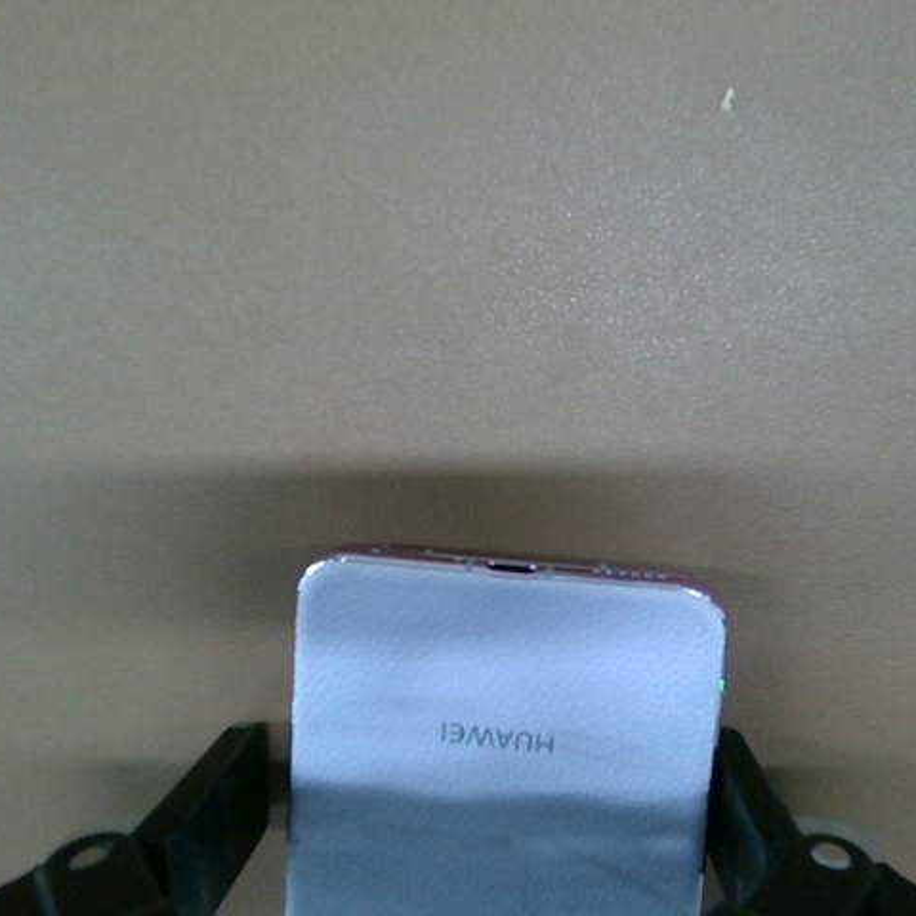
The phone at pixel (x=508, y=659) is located 5.2 centimetres from the end effector's fingertips.
